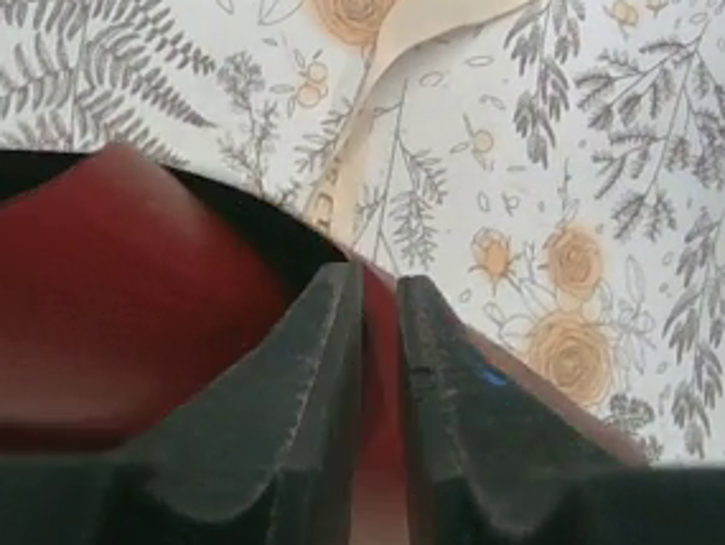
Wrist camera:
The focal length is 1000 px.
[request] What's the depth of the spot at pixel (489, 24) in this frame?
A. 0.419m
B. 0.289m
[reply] A
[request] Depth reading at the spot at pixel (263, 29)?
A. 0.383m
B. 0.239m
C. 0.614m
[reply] A
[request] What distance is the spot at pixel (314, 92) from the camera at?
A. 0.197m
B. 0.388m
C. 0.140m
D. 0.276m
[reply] B
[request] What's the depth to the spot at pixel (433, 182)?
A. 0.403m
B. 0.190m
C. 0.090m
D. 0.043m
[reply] A
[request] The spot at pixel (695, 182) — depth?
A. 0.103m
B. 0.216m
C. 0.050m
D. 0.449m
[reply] D
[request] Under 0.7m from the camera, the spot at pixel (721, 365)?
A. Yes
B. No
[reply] A
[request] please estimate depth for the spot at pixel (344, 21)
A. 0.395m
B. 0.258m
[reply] A
